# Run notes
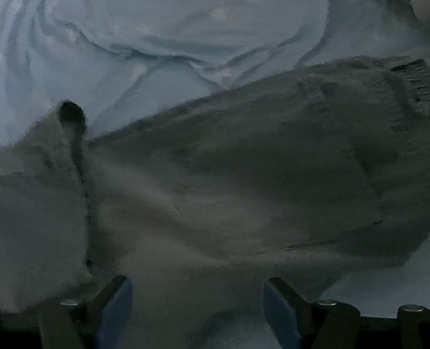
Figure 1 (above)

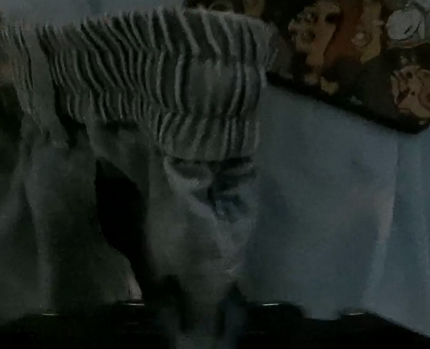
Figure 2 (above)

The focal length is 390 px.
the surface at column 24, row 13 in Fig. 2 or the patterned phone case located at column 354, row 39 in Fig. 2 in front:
the patterned phone case located at column 354, row 39 in Fig. 2
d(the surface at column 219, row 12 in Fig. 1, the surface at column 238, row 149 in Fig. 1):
28.1cm
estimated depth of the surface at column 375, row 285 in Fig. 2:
17.1cm
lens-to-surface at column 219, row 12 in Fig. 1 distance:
53.4cm
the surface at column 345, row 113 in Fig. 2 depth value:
18.2cm
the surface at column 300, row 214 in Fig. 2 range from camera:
18.7cm
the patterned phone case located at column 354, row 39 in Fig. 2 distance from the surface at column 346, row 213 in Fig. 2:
8.4cm
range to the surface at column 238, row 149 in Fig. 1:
35.2cm
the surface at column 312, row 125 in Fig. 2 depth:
18.8cm
